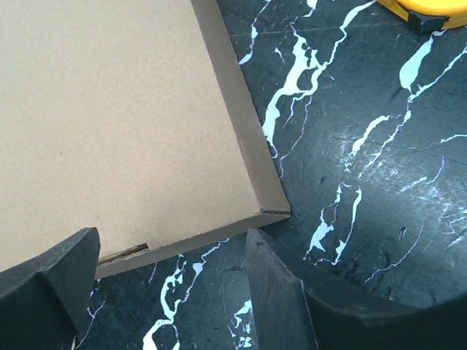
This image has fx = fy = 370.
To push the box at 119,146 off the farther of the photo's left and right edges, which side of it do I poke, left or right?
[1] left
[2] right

1

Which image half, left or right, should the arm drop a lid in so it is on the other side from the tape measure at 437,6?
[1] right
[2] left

2

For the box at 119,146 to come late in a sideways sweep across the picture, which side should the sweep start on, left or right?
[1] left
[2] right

2

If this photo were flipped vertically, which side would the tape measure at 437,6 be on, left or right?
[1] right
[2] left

1

